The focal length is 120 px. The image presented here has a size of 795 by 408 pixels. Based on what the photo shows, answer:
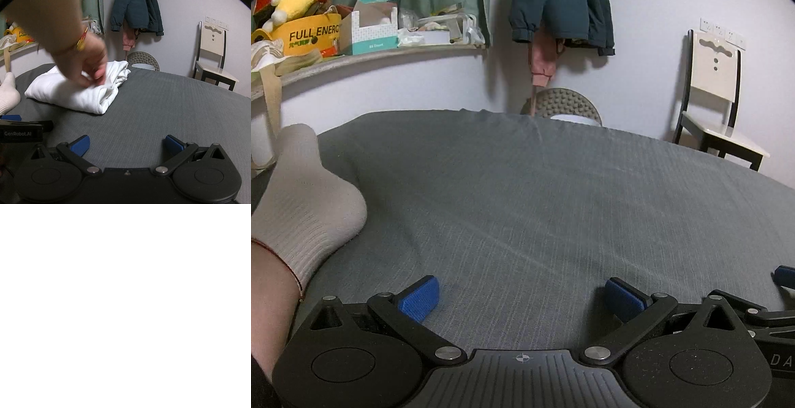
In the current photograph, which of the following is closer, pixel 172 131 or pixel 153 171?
pixel 153 171

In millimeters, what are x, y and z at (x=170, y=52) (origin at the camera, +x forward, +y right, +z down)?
(1210, 504, -674)

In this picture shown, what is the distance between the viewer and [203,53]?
101.1 centimetres

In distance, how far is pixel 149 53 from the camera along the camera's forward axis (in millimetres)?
1300

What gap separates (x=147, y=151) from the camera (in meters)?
0.130

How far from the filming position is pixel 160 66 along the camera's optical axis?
1356mm

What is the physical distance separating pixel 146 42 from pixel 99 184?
4.844 ft

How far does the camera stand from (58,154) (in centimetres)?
7.2

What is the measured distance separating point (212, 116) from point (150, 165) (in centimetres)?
15.6

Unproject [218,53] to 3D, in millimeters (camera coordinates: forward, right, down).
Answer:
(906, 1022, -626)

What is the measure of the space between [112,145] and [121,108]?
76 millimetres

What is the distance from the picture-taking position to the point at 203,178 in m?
0.043

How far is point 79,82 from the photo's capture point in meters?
0.170

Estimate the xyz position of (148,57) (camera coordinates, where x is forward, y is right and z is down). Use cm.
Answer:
(131.8, 25.0, -63.6)

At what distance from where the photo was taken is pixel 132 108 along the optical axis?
0.197 metres

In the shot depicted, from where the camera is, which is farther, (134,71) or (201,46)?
(201,46)

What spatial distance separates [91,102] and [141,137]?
0.089 metres

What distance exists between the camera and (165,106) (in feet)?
0.659

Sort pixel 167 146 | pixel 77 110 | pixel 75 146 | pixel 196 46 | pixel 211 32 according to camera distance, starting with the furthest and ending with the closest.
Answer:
1. pixel 196 46
2. pixel 211 32
3. pixel 77 110
4. pixel 167 146
5. pixel 75 146

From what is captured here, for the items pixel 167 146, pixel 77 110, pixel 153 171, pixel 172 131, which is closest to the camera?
pixel 153 171

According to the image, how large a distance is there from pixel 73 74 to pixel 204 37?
1374mm

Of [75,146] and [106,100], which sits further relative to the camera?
[106,100]

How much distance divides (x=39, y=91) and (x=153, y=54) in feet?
4.483
